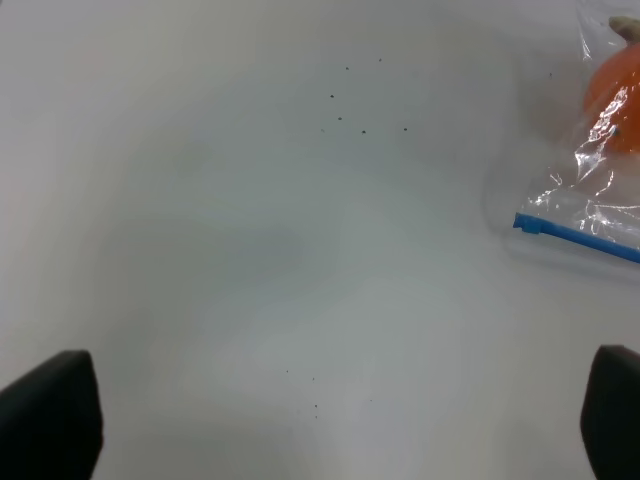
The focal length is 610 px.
I'd like the distance from the camera to point (387, 463). (Unit: metres) Answer: 0.347 m
From where this photo was taken, how far away is point (213, 465), in metres? Answer: 0.346 m
How far apart are the orange ball at (615, 95) and point (575, 403) in real space, point to point, in metres? Answer: 0.254 m
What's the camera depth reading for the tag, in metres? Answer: I can't tell, because I don't see any tag.
